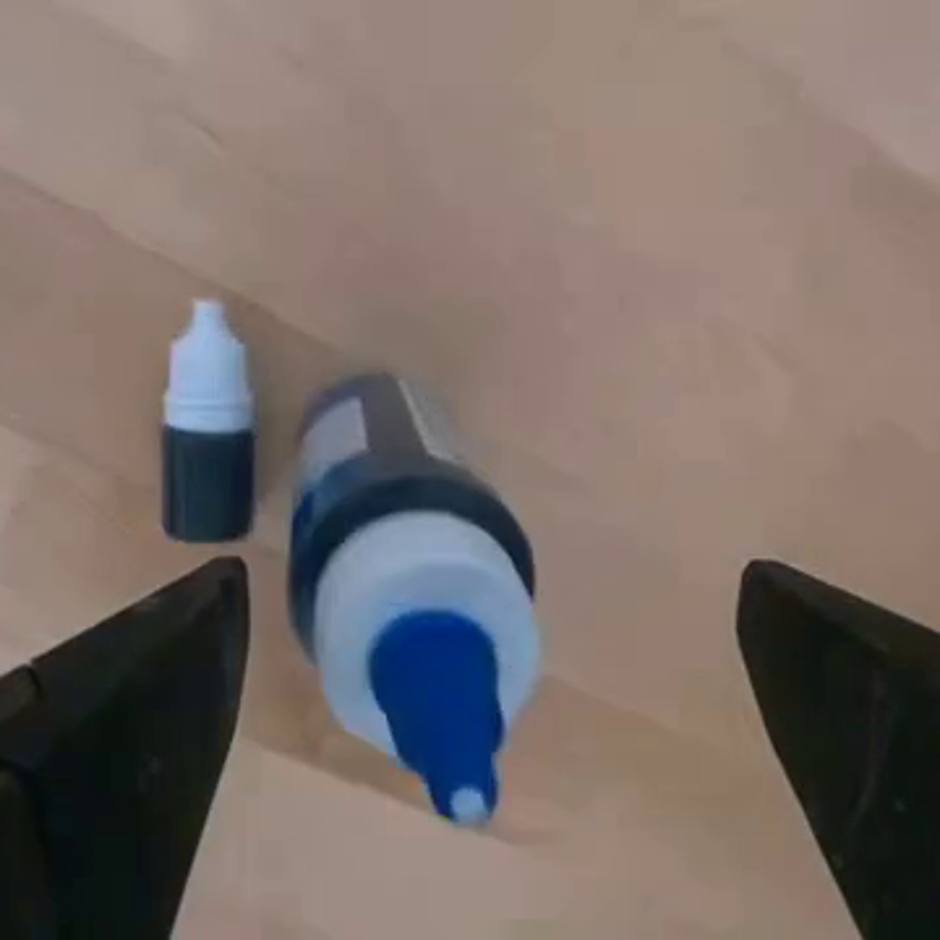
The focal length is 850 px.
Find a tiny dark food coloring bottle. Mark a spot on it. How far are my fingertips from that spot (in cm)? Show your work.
Where the fingertips would meet: at (508, 614), depth ~ 10.9 cm
Tiny dark food coloring bottle: at (204, 406), depth ~ 16.5 cm
Ahead = object depth - fingertip depth = 16.5 - 10.9 = 5.6 cm
Right of the fingertips ~ -5.4 cm
Down from the fingertips ~ -3.1 cm
Total distance = sqrt(ahead**2 + right**2 + down**2) = sqrt(5.6**2 + (-5.4)**2 + (-3.1)**2) = 8.4 cm
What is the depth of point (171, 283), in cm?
16.8
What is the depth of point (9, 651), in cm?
18.5
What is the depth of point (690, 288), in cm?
17.5
